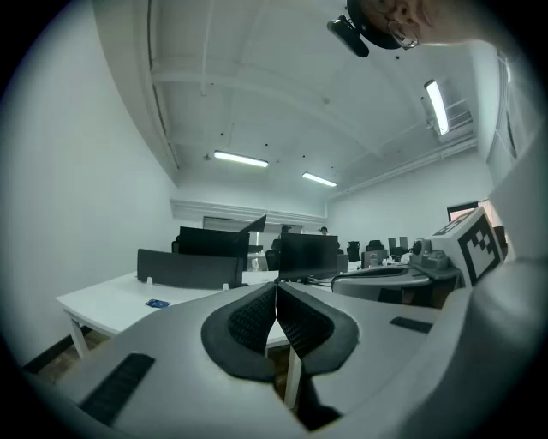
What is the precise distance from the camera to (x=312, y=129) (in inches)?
96.72

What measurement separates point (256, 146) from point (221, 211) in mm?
2060

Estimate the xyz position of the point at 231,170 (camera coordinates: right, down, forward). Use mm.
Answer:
(-1375, -1531, 3878)

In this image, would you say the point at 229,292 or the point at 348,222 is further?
the point at 348,222

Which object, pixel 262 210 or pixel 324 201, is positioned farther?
pixel 324 201

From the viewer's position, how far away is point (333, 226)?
14.519 feet

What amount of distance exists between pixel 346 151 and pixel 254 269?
3533 millimetres

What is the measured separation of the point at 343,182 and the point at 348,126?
235.7cm

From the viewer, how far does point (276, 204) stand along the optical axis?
419.6 cm

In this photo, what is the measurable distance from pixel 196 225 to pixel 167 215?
0.916m

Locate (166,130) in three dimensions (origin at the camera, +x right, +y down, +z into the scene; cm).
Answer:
(-246.9, -199.7, 209.3)

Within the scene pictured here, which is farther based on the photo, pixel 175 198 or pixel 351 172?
pixel 351 172

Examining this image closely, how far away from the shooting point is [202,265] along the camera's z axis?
840 millimetres

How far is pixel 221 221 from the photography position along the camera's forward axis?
3.850 meters

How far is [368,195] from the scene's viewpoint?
11.362 feet

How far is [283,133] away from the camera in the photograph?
8.625ft

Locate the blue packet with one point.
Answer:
(157, 302)

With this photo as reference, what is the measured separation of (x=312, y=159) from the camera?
11.248 feet
